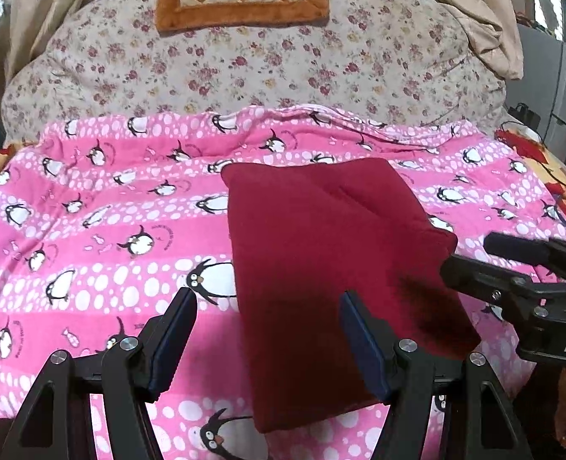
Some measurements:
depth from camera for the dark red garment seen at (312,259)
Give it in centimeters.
19.3

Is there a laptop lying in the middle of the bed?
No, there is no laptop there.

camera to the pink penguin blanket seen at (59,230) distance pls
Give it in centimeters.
29.9

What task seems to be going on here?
folding fabric

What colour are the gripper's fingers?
black

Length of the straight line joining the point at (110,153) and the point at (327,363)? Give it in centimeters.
52.8

